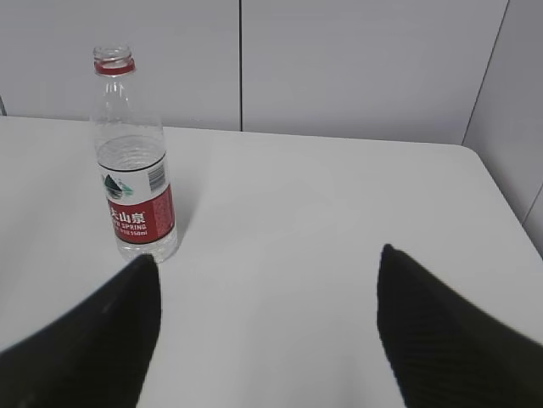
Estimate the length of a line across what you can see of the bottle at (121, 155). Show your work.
Physical size ≈ 6.2 cm
Endpoints: (96, 160), (165, 149)
Apparent size = √((165 - 96)² + (160 - 149)²) = 70 px
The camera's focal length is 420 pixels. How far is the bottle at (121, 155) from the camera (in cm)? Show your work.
Distance from the camera = focal length · physical size / apparent size = 420 · 6.2 / 70 = 37.2 cm
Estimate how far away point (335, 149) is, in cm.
66.1
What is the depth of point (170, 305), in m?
0.412
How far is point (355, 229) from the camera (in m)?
0.508
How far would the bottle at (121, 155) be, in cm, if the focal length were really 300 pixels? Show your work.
Distance from the camera = focal length · physical size / apparent size = 300 · 6.2 / 70 = 26.6 cm
